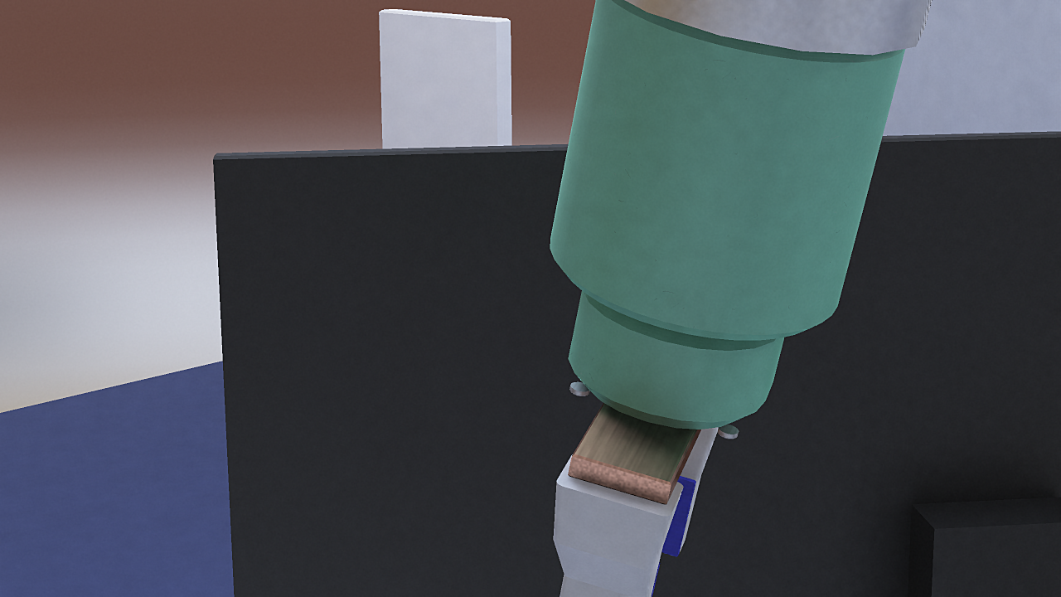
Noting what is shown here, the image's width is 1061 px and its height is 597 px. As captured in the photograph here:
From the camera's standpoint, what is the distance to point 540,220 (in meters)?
0.63

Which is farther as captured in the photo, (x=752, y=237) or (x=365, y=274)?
(x=365, y=274)

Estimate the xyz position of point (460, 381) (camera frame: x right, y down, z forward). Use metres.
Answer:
(-0.024, 0.028, 0.636)

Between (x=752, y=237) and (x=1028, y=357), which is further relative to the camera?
(x=1028, y=357)

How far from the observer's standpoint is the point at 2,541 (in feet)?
13.01

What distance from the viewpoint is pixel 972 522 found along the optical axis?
0.65 meters

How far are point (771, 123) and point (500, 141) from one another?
8.814ft

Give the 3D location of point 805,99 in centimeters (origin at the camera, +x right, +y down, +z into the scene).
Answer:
(5.9, -4.3, 40.2)

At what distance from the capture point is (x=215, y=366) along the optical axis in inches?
208.20

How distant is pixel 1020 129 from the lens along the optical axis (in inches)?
173.32

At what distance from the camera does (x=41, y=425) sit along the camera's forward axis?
475.9 centimetres

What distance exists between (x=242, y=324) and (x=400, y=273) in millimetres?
55

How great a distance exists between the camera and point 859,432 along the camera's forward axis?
657mm

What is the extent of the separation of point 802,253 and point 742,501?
0.25 metres

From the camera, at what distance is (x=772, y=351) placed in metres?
0.45

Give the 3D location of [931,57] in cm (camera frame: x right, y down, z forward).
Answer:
(98.8, -59.4, 461.3)

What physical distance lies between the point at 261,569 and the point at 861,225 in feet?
0.78

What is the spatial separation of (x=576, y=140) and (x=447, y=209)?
19.2 centimetres

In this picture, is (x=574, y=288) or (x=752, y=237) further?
(x=574, y=288)

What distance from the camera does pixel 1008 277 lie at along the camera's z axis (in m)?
0.65

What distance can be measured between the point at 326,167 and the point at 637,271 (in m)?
0.21
